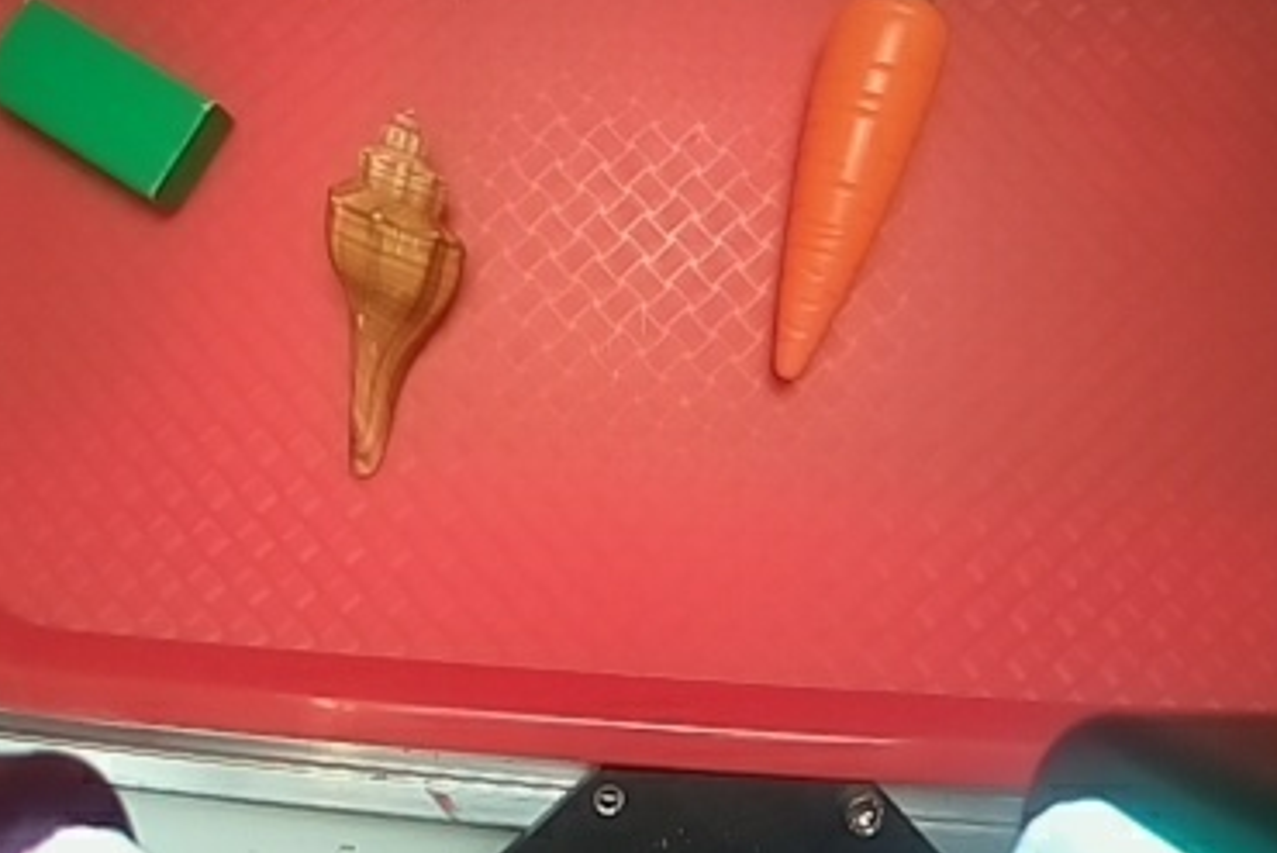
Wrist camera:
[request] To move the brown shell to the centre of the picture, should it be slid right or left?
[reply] Right
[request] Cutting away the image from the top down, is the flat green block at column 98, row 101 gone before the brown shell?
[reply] Yes
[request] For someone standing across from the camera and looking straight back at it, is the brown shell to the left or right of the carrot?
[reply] Right
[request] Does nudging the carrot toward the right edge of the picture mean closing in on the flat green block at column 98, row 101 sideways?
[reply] No
